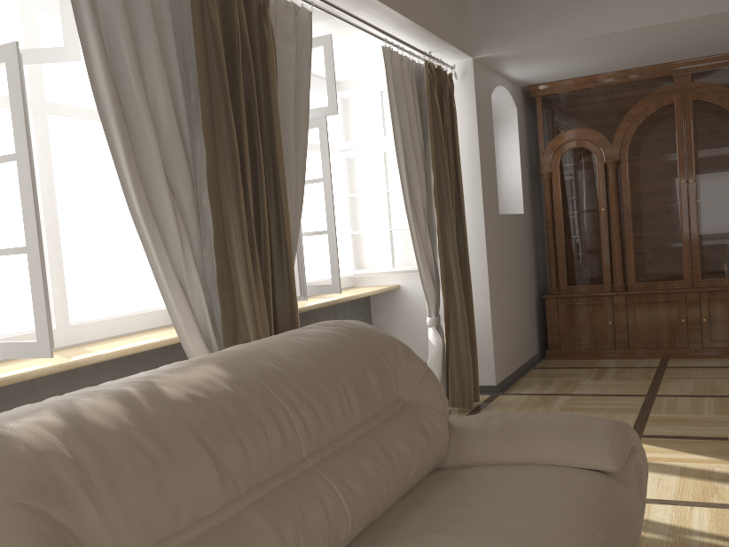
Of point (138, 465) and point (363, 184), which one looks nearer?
point (138, 465)

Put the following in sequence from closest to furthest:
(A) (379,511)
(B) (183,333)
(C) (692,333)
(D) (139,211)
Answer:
(A) (379,511)
(D) (139,211)
(B) (183,333)
(C) (692,333)

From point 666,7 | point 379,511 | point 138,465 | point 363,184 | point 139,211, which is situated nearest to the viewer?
point 138,465

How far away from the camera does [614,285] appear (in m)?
6.47

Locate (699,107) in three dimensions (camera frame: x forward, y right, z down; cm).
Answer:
(616, 256, -127)

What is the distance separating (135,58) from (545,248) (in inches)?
212

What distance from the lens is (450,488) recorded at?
6.81 ft

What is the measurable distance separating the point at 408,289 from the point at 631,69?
253 centimetres

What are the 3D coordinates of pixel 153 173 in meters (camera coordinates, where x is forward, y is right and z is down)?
(2.52, -0.68, -0.32)

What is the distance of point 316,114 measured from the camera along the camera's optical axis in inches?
165

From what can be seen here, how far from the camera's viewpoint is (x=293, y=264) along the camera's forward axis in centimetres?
309

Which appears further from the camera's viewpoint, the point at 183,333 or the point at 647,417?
the point at 647,417

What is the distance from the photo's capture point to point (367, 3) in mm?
3914

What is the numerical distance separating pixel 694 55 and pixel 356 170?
8.74 feet

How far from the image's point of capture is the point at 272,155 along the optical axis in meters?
3.06

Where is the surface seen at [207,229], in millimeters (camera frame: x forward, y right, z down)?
(2857, -572, -162)

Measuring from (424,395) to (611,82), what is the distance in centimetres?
477

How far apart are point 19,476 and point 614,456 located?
161cm

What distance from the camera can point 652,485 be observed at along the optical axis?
11.1ft

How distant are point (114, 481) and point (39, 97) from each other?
2.38 m

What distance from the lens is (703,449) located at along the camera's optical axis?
3.83m

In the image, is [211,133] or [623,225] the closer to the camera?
[211,133]

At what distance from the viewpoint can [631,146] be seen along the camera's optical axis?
20.9 feet
